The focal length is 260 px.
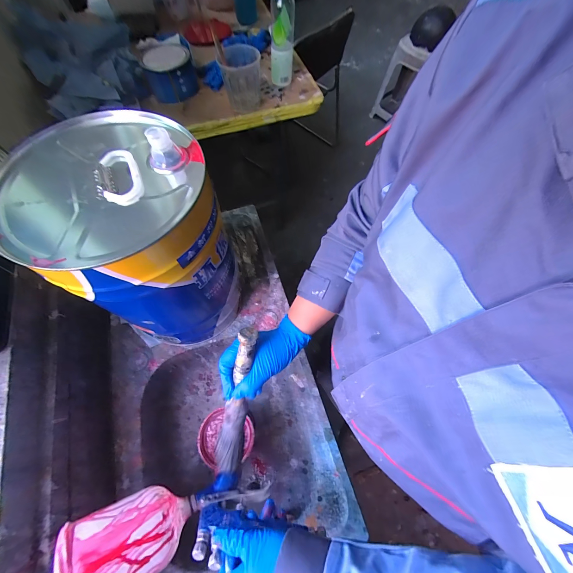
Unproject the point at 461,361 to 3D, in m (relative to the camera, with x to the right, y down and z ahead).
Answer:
(0.133, 0.057, 0.196)

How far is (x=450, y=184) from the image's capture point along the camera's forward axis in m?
0.185

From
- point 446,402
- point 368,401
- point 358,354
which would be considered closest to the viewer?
point 446,402

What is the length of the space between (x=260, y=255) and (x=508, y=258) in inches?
21.68

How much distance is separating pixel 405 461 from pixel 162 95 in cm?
105.1

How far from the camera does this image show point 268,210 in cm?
148.7

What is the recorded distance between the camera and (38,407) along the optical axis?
0.382 metres

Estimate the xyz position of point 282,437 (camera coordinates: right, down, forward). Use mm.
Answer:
(-9, 346, 594)

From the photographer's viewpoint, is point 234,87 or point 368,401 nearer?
point 368,401

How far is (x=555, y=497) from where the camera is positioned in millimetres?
143

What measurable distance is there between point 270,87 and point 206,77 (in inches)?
8.57

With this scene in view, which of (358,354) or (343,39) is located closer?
(358,354)

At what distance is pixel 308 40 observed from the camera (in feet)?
3.283

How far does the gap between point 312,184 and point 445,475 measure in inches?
63.09

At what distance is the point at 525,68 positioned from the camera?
0.145 m

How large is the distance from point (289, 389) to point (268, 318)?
176mm

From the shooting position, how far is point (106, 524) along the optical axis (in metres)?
0.305

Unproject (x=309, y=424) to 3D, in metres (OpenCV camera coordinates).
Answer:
(0.045, 0.267, 0.500)

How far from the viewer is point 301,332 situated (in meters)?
0.381

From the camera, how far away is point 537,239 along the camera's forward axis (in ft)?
0.483

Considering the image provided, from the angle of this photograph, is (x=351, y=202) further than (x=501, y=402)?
Yes

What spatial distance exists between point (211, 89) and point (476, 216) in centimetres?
89.9

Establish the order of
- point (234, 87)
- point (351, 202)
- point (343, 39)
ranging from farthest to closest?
point (343, 39)
point (234, 87)
point (351, 202)
